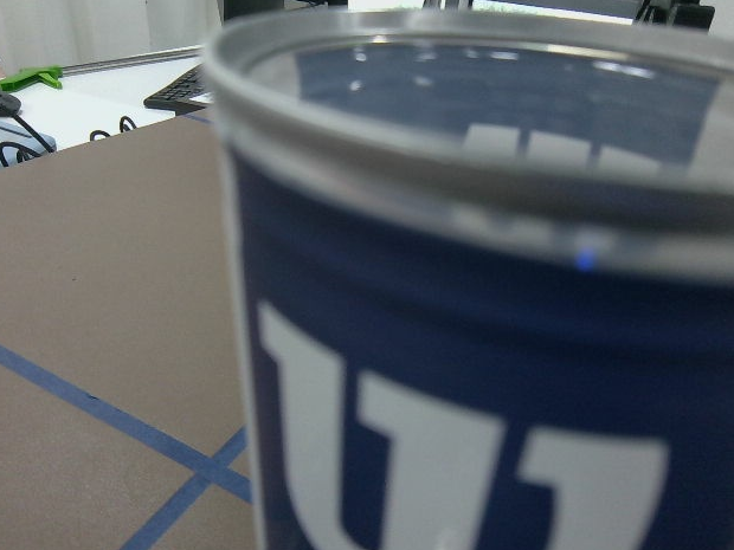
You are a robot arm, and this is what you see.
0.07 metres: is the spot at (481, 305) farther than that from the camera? Yes
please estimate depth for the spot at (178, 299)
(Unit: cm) 37.2 centimetres
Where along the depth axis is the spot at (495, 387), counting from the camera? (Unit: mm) 124 millimetres
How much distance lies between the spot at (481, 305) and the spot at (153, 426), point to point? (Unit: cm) 21.6 centimetres
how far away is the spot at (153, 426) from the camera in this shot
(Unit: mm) 279 millimetres
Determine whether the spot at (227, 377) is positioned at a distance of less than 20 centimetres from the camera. No
